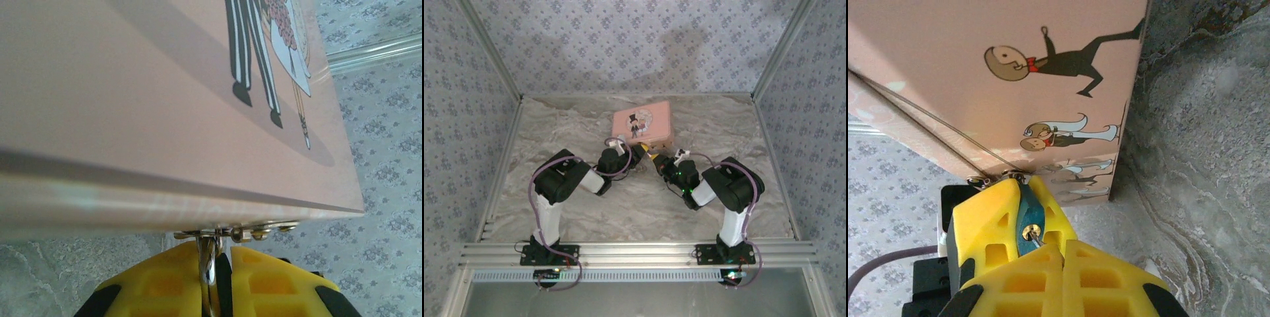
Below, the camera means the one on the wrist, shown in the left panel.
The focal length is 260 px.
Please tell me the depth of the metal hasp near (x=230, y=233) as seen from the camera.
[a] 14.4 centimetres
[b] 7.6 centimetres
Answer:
b
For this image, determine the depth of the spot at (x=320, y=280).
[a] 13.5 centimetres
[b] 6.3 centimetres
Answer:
b
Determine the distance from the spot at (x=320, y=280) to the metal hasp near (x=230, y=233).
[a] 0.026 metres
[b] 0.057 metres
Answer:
a
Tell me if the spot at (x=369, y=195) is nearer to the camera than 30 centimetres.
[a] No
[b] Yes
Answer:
a
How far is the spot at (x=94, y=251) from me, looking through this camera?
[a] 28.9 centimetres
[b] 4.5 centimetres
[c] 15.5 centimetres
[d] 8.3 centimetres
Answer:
c
